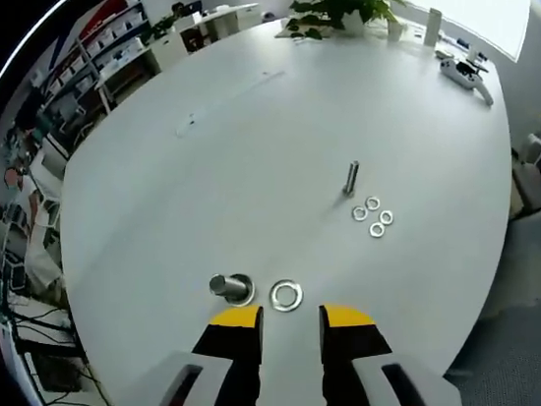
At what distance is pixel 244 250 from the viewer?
235 mm

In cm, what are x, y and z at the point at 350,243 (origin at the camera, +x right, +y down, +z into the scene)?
(8.8, 4.4, 21.5)

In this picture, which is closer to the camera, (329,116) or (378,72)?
(329,116)

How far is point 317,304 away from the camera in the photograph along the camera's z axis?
191mm

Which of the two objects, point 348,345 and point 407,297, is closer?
point 348,345

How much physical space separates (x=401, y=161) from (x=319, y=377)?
0.29 metres

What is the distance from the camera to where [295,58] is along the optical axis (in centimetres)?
47.0

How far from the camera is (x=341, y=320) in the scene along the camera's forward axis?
0.284 ft

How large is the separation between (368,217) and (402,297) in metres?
0.10

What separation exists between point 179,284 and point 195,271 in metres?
0.03

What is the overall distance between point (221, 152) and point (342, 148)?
18.5 cm

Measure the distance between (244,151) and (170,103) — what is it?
0.34m

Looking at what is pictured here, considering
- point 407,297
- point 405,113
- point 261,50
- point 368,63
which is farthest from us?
point 261,50

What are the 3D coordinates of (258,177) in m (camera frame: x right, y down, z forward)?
(-0.017, -0.035, 0.281)

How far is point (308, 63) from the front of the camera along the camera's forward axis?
17.44 inches

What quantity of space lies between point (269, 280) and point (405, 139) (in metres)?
0.29

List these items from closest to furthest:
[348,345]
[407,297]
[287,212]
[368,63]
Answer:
[348,345] < [407,297] < [287,212] < [368,63]

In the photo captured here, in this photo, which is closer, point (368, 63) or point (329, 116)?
point (329, 116)

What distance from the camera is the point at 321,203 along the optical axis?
0.25 metres

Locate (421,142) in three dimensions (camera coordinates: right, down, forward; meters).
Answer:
(0.243, -0.106, 0.265)

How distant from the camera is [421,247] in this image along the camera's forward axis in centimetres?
19.3

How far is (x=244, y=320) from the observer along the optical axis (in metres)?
0.08

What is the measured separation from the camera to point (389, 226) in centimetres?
21.4
